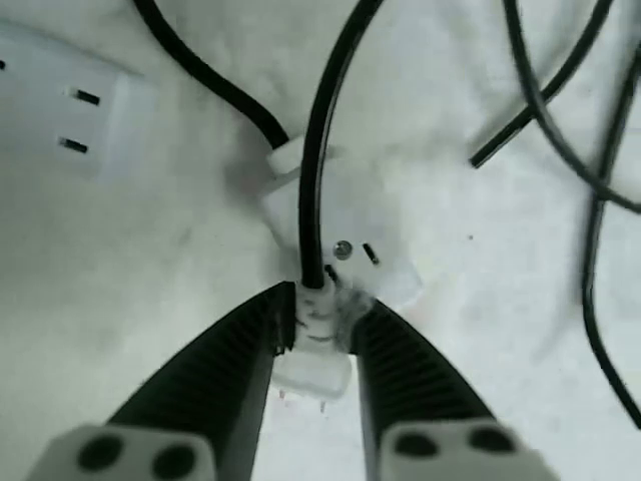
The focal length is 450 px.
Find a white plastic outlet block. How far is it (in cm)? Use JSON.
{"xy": [74, 110], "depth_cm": 10.8}
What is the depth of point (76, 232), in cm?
13.6
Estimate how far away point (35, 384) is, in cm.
14.7
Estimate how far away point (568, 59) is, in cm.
13.4
